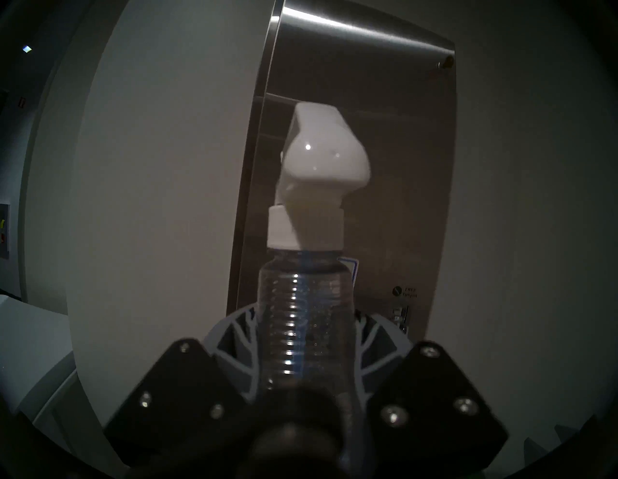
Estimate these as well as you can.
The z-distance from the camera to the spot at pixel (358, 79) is 31 centimeters.
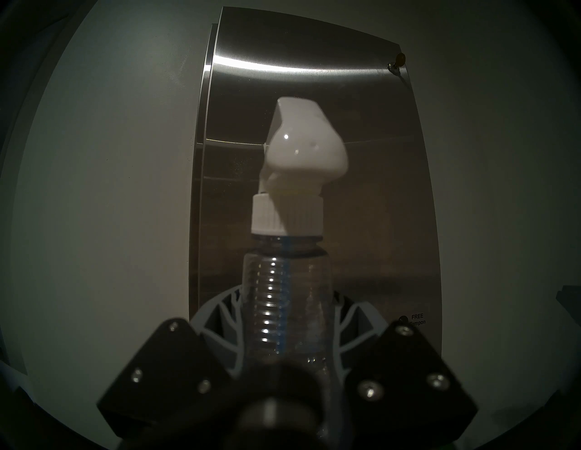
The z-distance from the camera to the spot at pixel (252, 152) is 24 centimeters.
